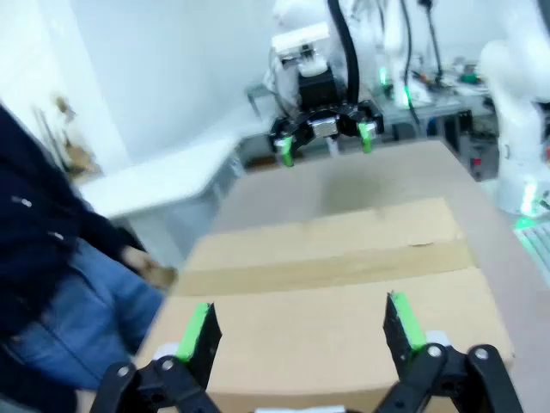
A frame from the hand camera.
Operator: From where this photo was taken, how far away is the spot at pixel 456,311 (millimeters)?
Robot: Roughly 256 mm.
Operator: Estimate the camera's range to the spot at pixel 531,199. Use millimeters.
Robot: Roughly 505 mm.
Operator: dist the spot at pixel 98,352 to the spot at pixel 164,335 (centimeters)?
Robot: Roughly 23.3 cm.
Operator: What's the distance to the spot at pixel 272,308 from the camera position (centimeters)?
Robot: Roughly 32.8 cm.
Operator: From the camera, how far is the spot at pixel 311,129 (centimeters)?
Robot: Roughly 46.8 cm.
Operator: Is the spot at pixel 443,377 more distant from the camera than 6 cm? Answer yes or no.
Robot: Yes.
